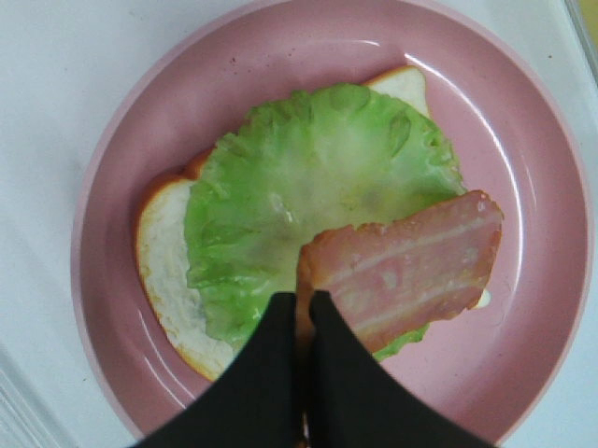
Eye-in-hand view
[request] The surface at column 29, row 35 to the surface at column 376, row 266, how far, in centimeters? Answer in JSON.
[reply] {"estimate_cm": 15.6}
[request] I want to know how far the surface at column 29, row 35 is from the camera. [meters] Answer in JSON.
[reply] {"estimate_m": 0.177}
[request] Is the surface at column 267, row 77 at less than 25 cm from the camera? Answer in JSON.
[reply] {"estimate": true}
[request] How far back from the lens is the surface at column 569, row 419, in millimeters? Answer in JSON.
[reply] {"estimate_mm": 247}
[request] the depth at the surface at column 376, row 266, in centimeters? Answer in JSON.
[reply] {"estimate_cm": 13.7}
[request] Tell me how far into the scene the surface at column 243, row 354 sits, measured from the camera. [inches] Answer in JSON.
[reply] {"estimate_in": 3.4}
